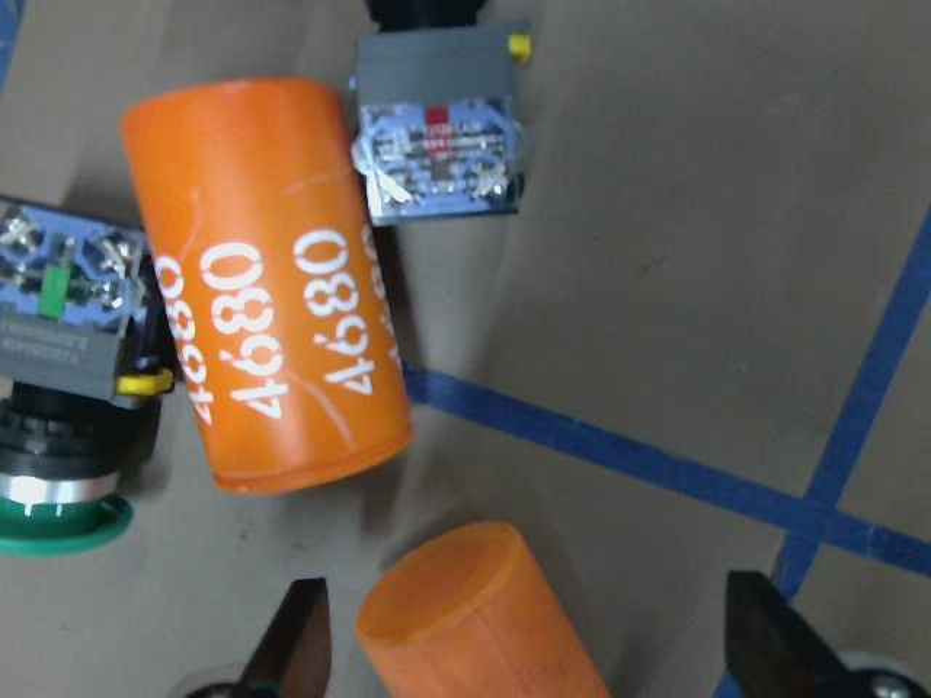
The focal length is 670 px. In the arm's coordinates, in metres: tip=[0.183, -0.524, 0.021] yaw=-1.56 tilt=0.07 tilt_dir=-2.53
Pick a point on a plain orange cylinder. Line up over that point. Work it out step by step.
Plain orange cylinder: pixel (480, 611)
Where the gripper would land: (521, 592)
Gap right in the image: about -0.010 m
Gap up in the image: about 0.005 m (as if seen from straight overhead; perspective puts the point's pixel below the landing spot)
Image right, in the arm's axes = (cos(yaw), sin(yaw)) = (cos(-1.56), sin(-1.56)) = (0.011, -1.000)
Image up, in the arm's axes = (-sin(yaw), cos(yaw)) = (1.000, 0.011)
Move = gap right * image right + gap up * image up = -0.010 * (0.011, -1.000) + 0.005 * (1.000, 0.011) = (0.005, 0.010) m
Goal = tip + move = (0.183, -0.524) + (0.005, 0.010) = (0.188, -0.514) m
Length of the move = sqrt(0.005^2 + 0.010^2) = 0.011 m
Lined up before moving (within 0.02 m)? 0.011 < 0.02, so yes
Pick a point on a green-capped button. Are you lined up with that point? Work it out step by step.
Green-capped button: pixel (58, 480)
Where the gripper would land: (521, 592)
Gap right in the image: about -0.099 m
Gap up in the image: about 0.034 m
Image right, in the arm's axes = (cos(yaw), sin(yaw)) = (cos(-1.56), sin(-1.56)) = (0.011, -1.000)
Image up, in the arm's axes = (-sin(yaw), cos(yaw)) = (1.000, 0.011)
Move = gap right * image right + gap up * image up = -0.099 * (0.011, -1.000) + 0.034 * (1.000, 0.011) = (0.033, 0.099) m
Goal = tip + move = (0.183, -0.524) + (0.033, 0.099) = (0.216, -0.425) m
Length of the move = sqrt(0.033^2 + 0.099^2) = 0.104 m
Lined up (within 0.02 m)? 0.104 >= 0.02, so no
